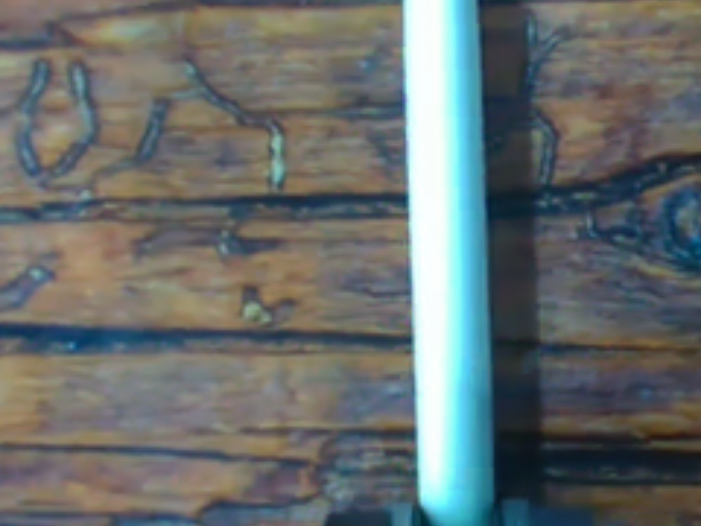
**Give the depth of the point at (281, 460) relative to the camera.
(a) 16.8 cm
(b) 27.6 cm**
(b) 27.6 cm

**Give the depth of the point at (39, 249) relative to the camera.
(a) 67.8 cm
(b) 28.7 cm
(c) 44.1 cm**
(b) 28.7 cm

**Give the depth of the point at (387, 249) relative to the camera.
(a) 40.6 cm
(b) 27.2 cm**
(b) 27.2 cm

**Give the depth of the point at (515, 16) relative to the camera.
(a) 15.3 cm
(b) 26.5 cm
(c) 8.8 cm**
(b) 26.5 cm

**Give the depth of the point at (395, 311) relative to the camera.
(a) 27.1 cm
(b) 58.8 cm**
(a) 27.1 cm

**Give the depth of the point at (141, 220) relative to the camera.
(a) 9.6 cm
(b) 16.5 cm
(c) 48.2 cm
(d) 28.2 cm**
(d) 28.2 cm

